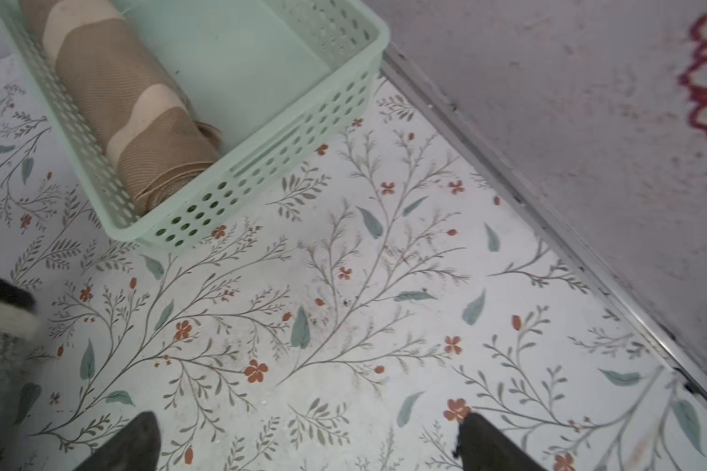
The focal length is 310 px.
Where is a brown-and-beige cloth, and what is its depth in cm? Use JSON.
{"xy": [159, 148], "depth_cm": 24.1}
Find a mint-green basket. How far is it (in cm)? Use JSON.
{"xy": [269, 54], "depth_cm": 35.0}
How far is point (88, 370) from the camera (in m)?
0.28
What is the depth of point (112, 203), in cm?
23.8
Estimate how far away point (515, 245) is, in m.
0.27
